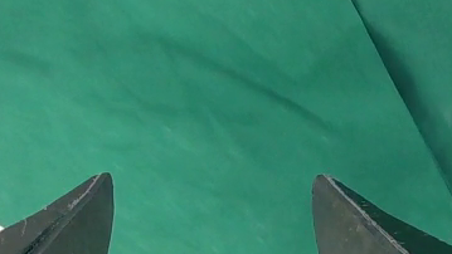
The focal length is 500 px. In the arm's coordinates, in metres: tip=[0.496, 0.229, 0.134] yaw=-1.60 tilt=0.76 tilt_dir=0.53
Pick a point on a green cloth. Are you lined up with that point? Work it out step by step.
Green cloth: pixel (183, 6)
Spot straight below the gripper: (316, 113)
Gap right in the image ~ -0.074 m
Gap up in the image ~ 0.051 m
Image right, in the arm's axes = (cos(yaw), sin(yaw)) = (cos(-1.60), sin(-1.60)) = (-0.029, -1.000)
Image up, in the arm's axes = (-sin(yaw), cos(yaw)) = (1.000, -0.029)
Move = gap right * image right + gap up * image up = -0.074 * (-0.029, -1.000) + 0.051 * (1.000, -0.029) = (0.053, 0.073) m
Goal = tip + move = (0.496, 0.229) + (0.053, 0.073) = (0.549, 0.302) m
Distance to move = sqrt(0.053**2 + 0.073**2) = 0.090 m
Lined up (within 0.02 m)? 0.090 >= 0.02, so no
